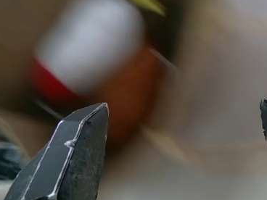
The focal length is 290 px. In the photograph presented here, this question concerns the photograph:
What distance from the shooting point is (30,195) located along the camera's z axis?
0.199 ft

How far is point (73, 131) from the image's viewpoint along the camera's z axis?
74 mm

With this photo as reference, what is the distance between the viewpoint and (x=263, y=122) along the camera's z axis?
0.096 m

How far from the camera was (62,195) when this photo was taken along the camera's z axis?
0.062 meters

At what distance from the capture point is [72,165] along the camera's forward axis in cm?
6.7

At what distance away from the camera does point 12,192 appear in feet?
0.213

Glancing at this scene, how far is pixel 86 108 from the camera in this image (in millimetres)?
92

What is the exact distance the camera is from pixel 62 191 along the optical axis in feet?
0.205
